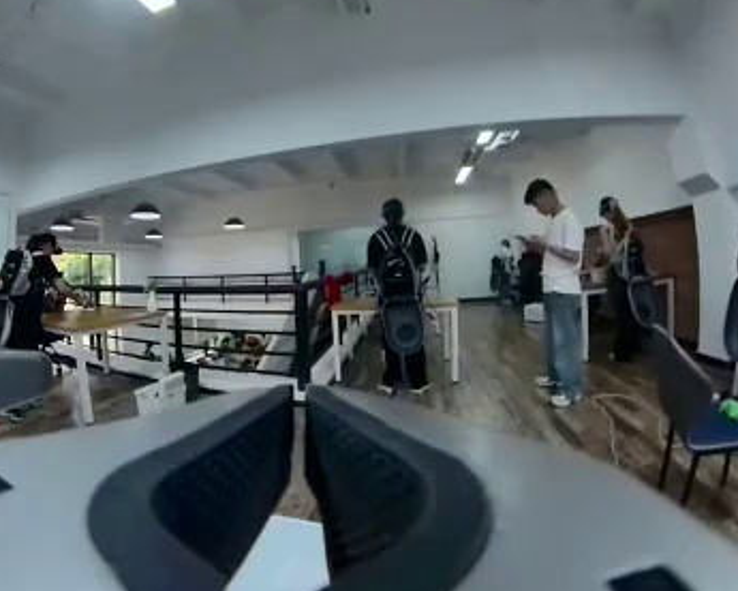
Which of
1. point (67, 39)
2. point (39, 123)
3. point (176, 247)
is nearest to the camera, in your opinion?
point (67, 39)

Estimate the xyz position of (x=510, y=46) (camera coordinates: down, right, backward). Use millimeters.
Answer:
(-2059, 1333, -2237)

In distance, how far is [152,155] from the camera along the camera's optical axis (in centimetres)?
269.2

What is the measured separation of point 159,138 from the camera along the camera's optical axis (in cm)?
266.2

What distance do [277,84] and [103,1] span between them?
1953mm

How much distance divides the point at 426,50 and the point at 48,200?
506.8 cm

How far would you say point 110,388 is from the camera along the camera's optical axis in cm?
260.6

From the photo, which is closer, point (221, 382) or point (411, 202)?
point (221, 382)

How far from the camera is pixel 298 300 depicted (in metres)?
2.71

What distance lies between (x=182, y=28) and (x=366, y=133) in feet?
7.59

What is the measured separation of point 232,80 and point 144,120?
1.19 m

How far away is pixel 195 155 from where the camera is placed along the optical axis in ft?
8.67

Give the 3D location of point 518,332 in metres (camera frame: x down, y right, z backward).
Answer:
(0.631, 2.348, -5.092)

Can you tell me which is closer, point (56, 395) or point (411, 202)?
point (56, 395)

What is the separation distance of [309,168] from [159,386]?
392.8 centimetres

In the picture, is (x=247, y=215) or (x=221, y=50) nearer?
(x=221, y=50)

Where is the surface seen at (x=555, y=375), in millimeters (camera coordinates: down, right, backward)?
(692, 1531, -2606)

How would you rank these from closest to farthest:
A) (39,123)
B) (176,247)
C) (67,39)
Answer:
1. (67,39)
2. (39,123)
3. (176,247)

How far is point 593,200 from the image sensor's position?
451.8cm

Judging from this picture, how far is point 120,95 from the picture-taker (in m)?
2.62

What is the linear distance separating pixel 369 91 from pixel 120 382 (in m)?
3.79

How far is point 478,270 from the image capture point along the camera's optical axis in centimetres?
643.2

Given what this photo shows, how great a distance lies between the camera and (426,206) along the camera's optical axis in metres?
6.30
